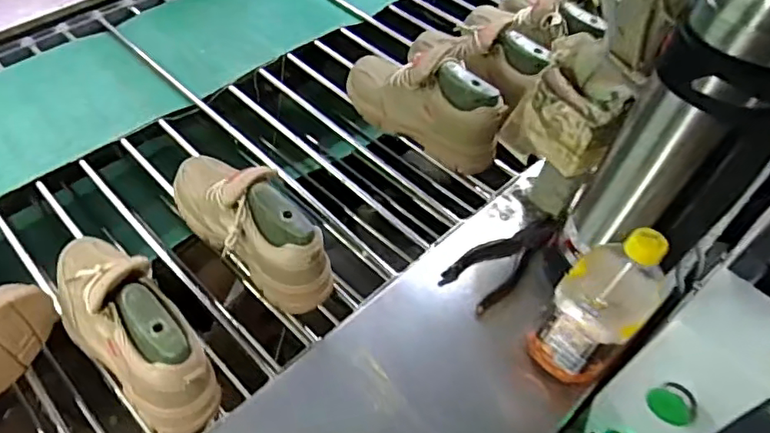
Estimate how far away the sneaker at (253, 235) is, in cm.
73.4
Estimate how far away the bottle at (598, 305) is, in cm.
57.6
